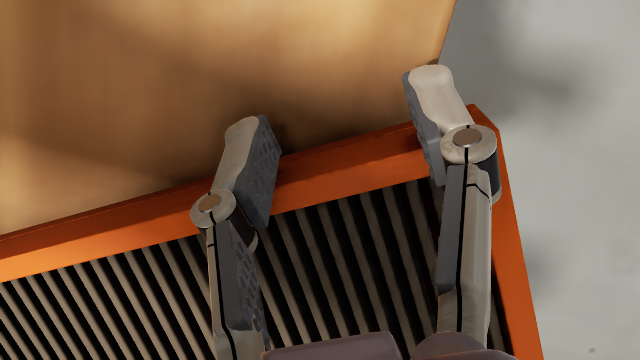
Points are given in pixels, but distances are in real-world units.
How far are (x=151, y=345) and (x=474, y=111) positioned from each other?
145 mm

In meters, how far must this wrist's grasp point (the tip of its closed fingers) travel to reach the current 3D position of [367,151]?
0.014

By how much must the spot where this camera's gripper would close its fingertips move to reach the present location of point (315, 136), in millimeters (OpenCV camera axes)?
(-7, -5, 35)

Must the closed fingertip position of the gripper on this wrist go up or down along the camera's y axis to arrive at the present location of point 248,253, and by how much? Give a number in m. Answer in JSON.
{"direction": "down", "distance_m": 0.029}

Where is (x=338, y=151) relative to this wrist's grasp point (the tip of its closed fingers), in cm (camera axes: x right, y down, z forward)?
(0.1, 0.2, 2.1)

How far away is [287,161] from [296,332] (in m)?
0.063

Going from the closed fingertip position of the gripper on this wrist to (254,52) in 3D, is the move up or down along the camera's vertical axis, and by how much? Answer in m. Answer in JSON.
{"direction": "up", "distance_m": 0.033}

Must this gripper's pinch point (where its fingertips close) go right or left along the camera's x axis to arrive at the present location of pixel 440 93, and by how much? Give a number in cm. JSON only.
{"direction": "right", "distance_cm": 2.6}

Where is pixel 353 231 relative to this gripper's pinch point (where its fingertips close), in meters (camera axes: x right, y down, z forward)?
(0.005, 0.027, 0.011)

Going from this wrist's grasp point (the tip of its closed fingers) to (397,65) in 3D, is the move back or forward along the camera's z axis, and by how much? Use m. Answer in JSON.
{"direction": "forward", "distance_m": 0.022}

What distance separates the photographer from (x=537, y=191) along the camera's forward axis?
1067 millimetres

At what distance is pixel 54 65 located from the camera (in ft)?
0.544

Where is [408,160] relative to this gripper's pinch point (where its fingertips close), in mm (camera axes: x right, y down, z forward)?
(20, 6, -1)

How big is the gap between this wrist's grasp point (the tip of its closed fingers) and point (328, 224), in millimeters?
28

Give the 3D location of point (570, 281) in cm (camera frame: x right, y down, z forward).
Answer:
(63.7, 25.8, 114.3)

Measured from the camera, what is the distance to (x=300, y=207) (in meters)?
0.137

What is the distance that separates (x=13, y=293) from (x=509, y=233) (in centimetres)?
17.7

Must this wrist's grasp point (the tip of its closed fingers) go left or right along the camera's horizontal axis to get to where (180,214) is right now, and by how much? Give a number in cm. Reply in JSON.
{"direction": "left", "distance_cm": 5.0}

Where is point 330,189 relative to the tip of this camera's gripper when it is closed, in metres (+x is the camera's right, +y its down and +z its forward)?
(-0.002, 0.014, 0.005)

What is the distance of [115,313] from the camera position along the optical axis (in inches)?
6.62
